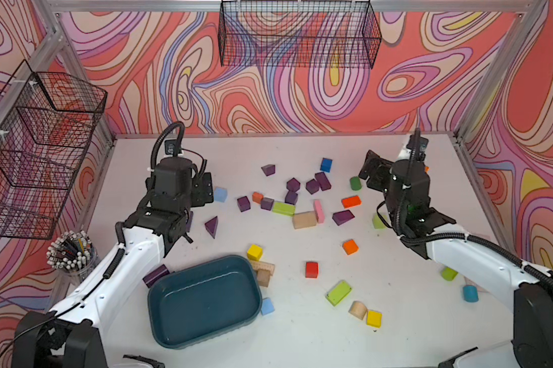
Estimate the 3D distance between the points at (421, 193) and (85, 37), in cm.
92.2
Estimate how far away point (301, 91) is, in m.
1.146
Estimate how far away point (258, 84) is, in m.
1.126
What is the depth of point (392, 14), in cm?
96.8
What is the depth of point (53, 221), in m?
0.656
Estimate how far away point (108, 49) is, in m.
1.018
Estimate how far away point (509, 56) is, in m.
1.011
